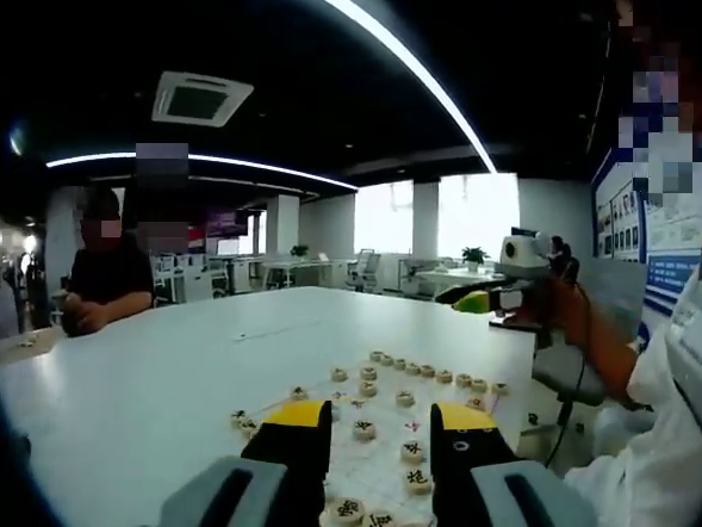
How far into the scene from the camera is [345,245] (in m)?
6.307

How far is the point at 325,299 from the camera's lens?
104.0 cm

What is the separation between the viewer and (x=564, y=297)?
29.7 centimetres

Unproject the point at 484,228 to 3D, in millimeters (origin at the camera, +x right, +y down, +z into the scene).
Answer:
(2419, -690, 4115)

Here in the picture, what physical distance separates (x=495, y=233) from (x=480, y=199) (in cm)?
69.9

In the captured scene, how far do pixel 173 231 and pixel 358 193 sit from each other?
14.733 ft

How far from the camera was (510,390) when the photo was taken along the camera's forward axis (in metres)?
0.291

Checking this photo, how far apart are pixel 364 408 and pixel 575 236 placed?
463.3 centimetres

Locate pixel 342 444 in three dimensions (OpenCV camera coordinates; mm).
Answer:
(-13, 193, 220)

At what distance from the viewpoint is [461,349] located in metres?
0.473

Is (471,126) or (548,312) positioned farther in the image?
(471,126)

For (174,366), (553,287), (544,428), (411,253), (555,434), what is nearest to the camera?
(553,287)

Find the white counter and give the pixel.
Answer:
[153, 386]

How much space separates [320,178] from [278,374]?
537.9 centimetres

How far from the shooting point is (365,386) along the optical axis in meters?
0.337

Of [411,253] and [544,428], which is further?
[411,253]

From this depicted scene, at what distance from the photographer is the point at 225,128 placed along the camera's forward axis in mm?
2821

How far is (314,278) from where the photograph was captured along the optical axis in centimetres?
455.7
